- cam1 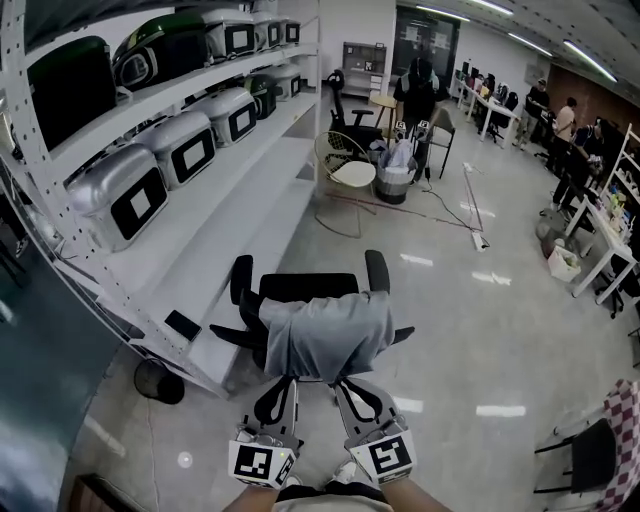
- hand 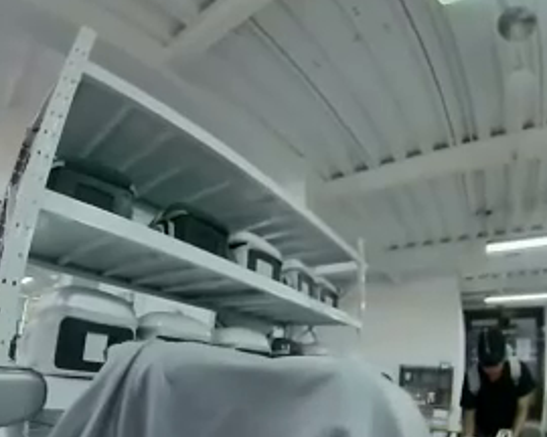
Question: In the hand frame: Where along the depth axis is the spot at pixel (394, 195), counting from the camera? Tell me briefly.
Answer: 10.9 feet from the camera.

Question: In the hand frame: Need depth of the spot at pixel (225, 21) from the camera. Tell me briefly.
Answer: 5.0 feet or so.

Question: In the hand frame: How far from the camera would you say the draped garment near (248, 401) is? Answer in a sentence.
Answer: I'd say 0.5 feet.

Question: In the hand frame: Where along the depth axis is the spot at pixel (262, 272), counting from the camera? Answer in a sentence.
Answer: I'd say 4.4 feet.

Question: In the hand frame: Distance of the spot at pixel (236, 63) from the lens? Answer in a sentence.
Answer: It's 6.4 feet away.

